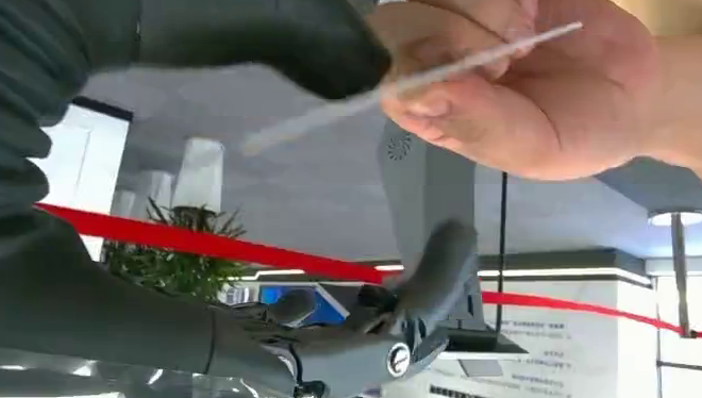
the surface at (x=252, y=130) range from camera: 2.56 m
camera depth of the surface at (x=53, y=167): 2.34 m
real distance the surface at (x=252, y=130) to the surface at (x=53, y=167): 1.02 m
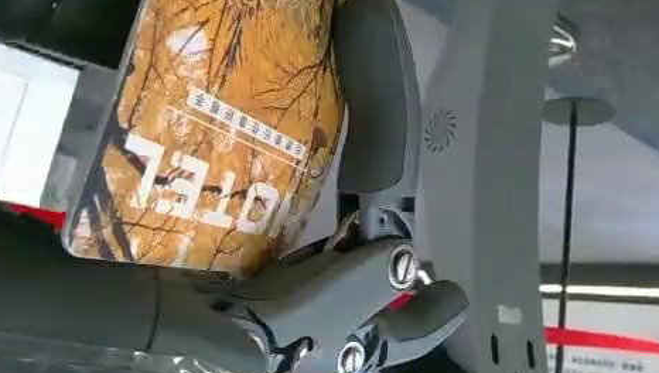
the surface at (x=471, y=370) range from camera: 1.06 m
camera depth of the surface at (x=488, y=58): 1.21 m
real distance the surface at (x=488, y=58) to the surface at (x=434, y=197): 0.30 m
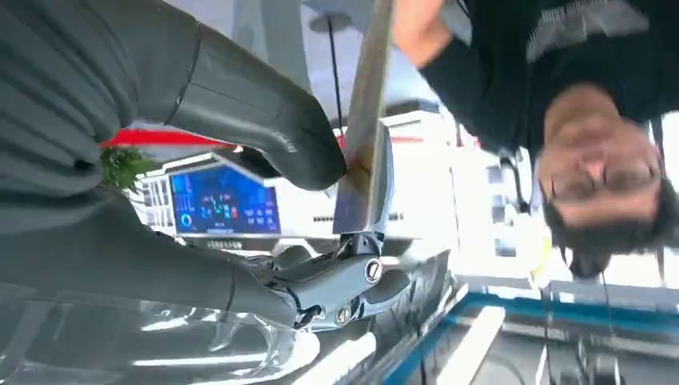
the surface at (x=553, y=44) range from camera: 0.66 m
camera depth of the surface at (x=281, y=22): 1.27 m
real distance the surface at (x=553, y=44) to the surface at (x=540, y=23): 0.05 m
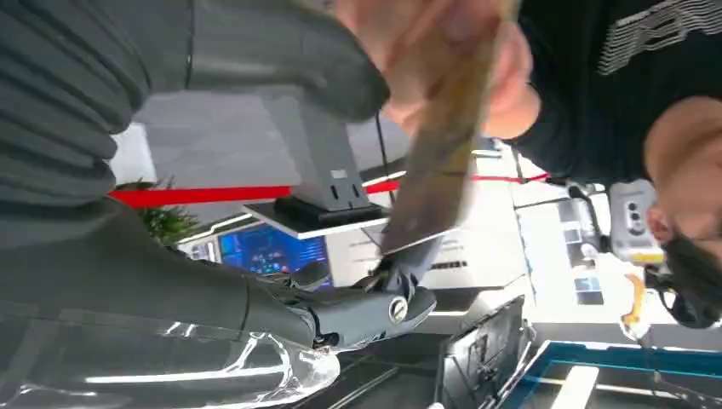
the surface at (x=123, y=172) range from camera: 2.42 m
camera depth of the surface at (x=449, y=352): 2.46 m
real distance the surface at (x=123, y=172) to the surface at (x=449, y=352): 2.48 m
